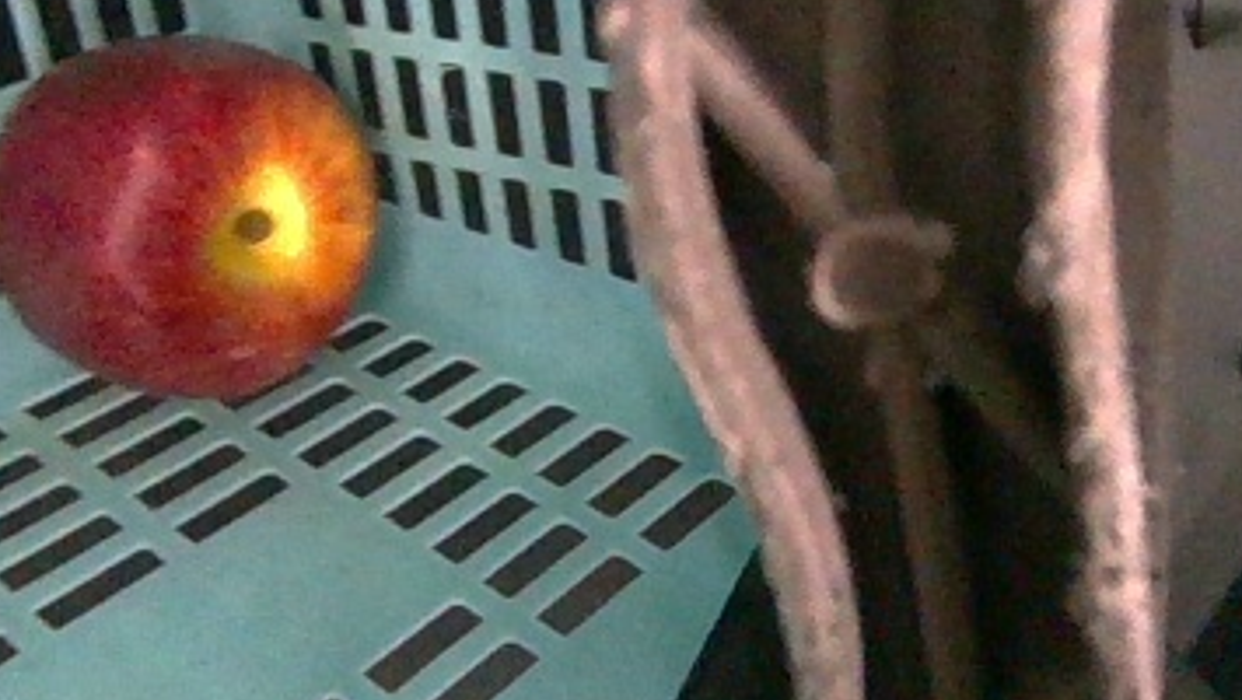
I'm about to grab the red apple near (173, 190). How wide is it? No need to be exact. Write numbers in words.
seven centimetres
